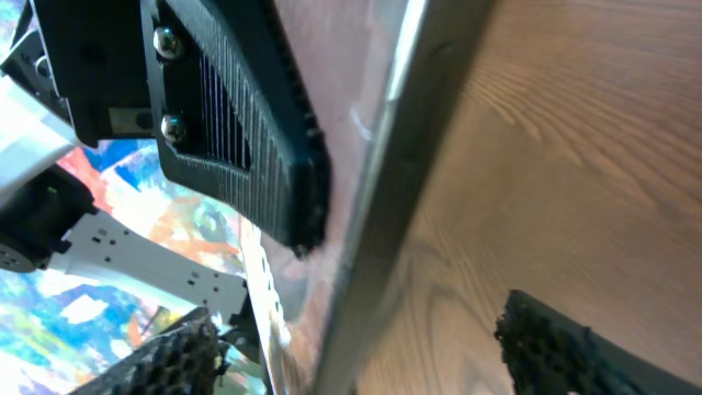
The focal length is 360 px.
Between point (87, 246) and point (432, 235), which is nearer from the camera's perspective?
point (87, 246)

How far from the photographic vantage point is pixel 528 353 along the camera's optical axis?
79 mm

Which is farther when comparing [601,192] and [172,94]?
[601,192]

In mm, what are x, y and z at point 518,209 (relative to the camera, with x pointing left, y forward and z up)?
(-197, 409, -15)

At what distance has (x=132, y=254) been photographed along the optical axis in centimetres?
38.7

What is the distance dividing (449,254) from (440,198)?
0.347ft

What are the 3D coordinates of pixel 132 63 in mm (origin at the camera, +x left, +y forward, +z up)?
(65, 107, 40)

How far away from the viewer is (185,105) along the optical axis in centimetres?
8.9

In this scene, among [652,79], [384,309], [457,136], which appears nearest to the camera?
[652,79]

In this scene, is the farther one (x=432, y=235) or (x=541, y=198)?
(x=432, y=235)

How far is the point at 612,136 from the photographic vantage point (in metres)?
0.369

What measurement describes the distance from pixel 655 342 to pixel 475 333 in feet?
0.481

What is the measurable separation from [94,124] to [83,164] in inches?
37.49

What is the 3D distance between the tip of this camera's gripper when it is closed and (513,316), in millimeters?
42

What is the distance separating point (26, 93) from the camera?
0.197 meters

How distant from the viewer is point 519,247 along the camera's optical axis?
1.246 feet

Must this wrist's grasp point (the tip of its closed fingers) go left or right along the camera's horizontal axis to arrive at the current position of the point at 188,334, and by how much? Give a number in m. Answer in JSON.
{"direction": "left", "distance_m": 0.035}

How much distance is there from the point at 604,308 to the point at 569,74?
0.326m

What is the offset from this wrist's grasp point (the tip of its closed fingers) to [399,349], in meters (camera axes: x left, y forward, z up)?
(-0.063, 0.332, -0.150)

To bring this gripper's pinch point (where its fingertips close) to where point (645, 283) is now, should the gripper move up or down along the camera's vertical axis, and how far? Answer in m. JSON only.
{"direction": "down", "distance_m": 0.034}

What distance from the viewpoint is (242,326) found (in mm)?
437

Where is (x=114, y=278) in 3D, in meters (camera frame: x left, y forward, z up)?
(0.245, 0.371, -0.086)

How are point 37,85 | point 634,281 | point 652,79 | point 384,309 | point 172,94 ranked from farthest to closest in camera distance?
point 384,309
point 652,79
point 634,281
point 37,85
point 172,94

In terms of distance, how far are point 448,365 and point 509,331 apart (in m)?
0.317

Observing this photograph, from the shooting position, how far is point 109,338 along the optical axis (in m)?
1.124

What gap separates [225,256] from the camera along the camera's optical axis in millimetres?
1096

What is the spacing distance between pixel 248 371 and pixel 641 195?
0.468 m
